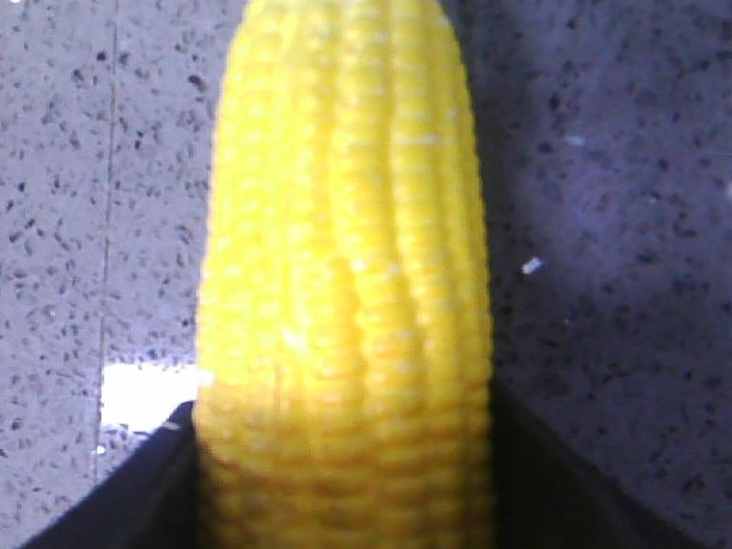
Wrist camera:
Query: Depth reading at the corn at <345, 220>? Roughly is fine. Use a full sentence.
Result: The corn at <345, 220> sits 95 mm from the camera.
Query: Say whether point <225, 432> sits closer to the lens than point <527, 394> does. (yes/no)
Result: Yes.
Query: Say whether point <363, 462> sits closer to the lens than point <26, 106> does. (yes/no)
Result: Yes.
Query: If I drew a straight line from point <341, 276> to the corn at <345, 220>, how long would it be? Roughly is fine. Use a full sentence.
Result: A straight line from point <341, 276> to the corn at <345, 220> would be 8 mm long.
Query: Which is farther away in this picture, point <341, 276> or point <64, 308>? Use a full sentence.
Result: Given point <341, 276> and point <64, 308>, the farther one from the lens is point <64, 308>.
Query: Estimate the distance that separates point <64, 308> and point <225, 432>. Roughly is fine. Use a full sentence.
Result: Between point <64, 308> and point <225, 432>, the distance is 75 mm.
Query: What distance separates point <307, 42> from the camera? Roughly is fine. Use a full sentence.
Result: The scene depth at point <307, 42> is 100 mm.
